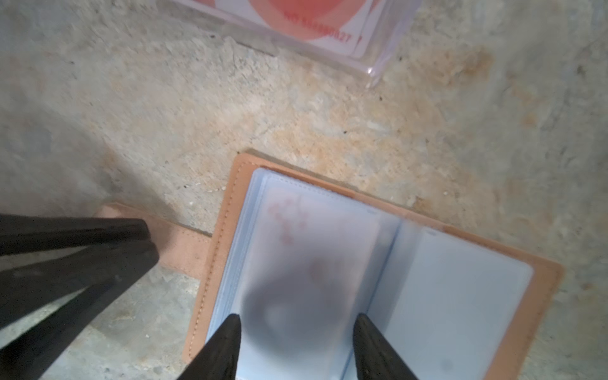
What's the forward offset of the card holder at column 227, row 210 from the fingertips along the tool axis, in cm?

3

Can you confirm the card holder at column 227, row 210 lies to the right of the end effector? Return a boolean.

false

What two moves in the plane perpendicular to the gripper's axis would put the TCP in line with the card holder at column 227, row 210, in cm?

3 left, then 4 up

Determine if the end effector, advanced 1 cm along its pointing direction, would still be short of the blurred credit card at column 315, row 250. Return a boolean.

true

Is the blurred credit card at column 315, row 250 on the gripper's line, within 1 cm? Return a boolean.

false

